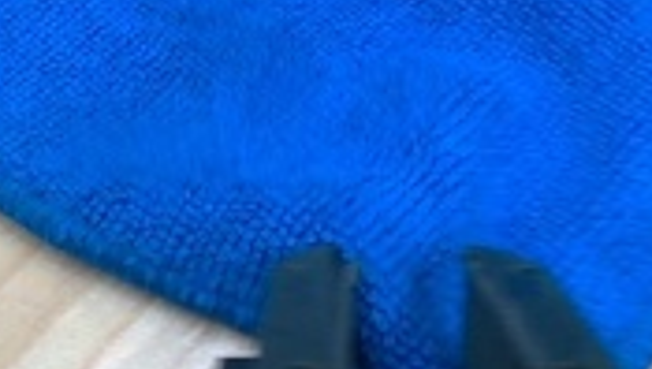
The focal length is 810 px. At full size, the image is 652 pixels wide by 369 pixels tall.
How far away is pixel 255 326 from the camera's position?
0.316ft

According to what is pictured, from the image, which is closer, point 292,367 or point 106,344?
point 292,367

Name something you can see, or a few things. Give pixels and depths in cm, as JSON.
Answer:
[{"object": "towel", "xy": [311, 31], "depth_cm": 13.2}]

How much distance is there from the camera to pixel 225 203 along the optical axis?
4.16 inches

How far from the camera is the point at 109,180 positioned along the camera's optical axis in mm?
109

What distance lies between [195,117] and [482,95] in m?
0.042

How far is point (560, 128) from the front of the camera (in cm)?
11.9

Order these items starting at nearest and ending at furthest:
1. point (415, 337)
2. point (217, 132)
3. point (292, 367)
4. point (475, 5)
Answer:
point (292, 367), point (415, 337), point (217, 132), point (475, 5)

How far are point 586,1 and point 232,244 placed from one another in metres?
0.076

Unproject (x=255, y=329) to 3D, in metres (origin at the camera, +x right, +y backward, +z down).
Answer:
(-0.009, -0.097, 0.018)

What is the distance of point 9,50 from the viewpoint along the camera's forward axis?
12.7cm

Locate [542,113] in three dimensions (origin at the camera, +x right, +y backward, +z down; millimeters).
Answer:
(32, -122, -10)

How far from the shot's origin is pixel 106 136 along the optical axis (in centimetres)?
11.5

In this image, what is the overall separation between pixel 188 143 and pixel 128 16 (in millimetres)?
31

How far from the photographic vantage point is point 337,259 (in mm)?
96

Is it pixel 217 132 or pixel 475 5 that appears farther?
pixel 475 5

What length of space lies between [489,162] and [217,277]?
0.134 ft

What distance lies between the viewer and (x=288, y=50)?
0.129m
